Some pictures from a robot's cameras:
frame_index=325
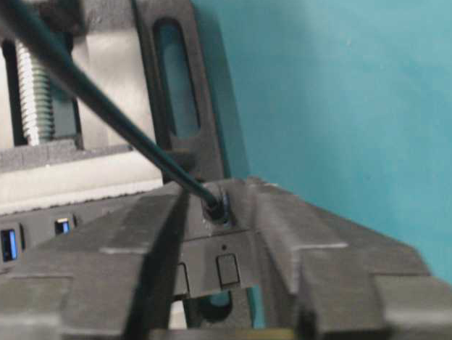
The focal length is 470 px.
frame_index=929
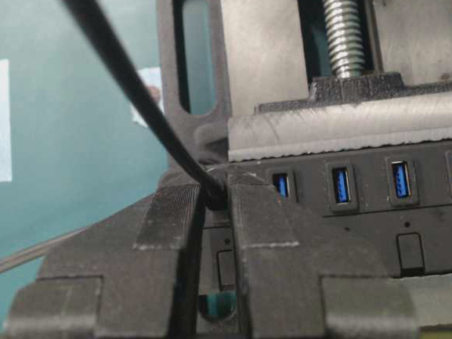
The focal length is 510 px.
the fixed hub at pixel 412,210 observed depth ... 17.7 cm
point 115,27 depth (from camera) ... 25.5 cm
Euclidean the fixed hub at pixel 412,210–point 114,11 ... 17.2 cm
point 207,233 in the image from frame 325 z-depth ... 19.0 cm
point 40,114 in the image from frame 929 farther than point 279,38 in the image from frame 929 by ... 3.3 cm
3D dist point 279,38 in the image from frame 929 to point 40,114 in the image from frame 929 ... 12.3 cm
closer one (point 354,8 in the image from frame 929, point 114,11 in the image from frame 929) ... point 354,8 in the image from frame 929
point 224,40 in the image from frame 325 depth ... 26.8 cm
